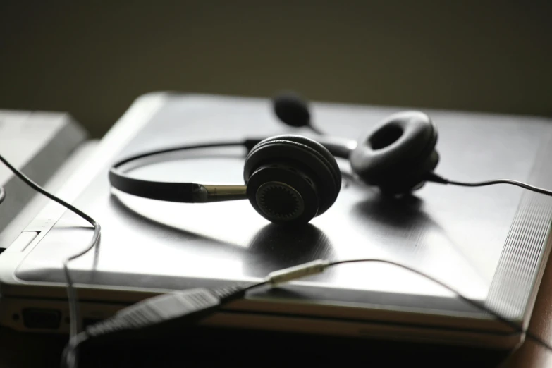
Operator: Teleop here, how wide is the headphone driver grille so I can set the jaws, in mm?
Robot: 27
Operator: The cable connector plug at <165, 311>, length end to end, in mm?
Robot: 71
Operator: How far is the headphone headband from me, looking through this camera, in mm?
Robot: 504
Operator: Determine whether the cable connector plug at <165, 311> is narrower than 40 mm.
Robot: yes
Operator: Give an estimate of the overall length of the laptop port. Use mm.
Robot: 18
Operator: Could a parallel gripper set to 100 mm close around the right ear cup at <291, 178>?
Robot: yes
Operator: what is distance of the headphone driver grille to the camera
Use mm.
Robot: 478
